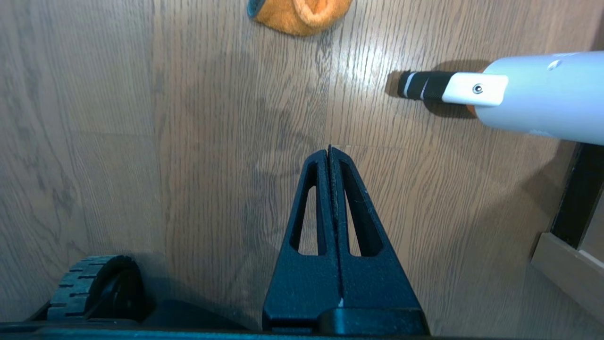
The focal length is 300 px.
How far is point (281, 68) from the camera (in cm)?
42.1
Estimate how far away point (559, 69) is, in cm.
25.4
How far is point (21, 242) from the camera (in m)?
0.510
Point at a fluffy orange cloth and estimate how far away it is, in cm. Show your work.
Pixel: (296, 17)
Edges: (252, 17), (339, 17)
Size in pixels = 339 - 252 = 87 px
True size ≈ 11.2 cm
Distance = focal length × true size / size in pixels = 300 × 11.2 / 87 = 38.6 cm
